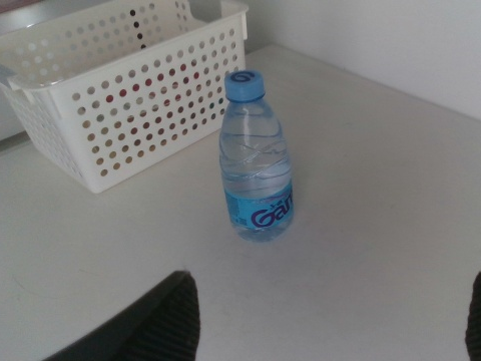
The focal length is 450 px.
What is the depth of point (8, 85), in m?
0.44
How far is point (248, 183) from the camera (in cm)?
39.5
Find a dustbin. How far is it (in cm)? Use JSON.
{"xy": [122, 90], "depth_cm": 47.5}
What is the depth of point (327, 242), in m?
0.45
